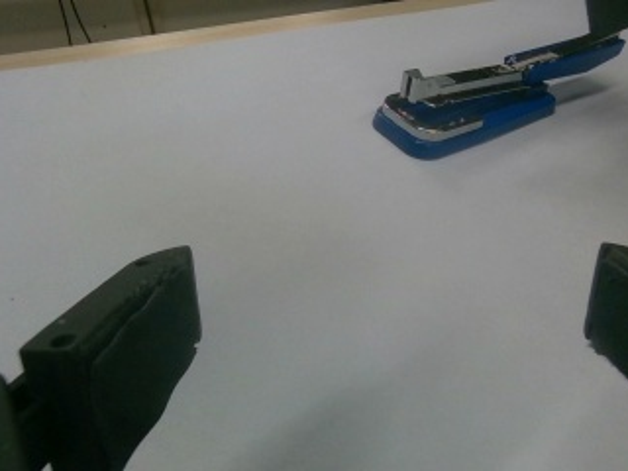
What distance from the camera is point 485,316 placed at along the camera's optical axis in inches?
6.69

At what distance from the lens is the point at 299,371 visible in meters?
0.154

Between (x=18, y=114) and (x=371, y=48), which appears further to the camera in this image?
(x=371, y=48)

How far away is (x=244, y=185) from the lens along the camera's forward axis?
23.1 centimetres

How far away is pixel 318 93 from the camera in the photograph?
308 mm

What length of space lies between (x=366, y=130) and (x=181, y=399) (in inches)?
7.56

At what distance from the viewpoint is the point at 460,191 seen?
228 mm

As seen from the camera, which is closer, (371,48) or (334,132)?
(334,132)

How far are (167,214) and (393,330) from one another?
12.3 centimetres

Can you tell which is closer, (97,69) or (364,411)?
(364,411)

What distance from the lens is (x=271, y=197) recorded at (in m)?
0.224

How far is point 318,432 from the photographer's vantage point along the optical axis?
13.9cm

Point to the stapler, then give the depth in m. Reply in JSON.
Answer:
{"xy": [468, 104], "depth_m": 0.263}

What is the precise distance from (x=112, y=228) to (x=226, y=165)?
0.223ft

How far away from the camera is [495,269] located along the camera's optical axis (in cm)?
18.8

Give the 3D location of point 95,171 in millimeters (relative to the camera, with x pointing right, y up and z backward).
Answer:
(-117, 34, -238)

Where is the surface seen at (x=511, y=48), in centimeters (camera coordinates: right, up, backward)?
(18.4, 17.5, -38.1)

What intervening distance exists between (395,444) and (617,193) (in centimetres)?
19.7
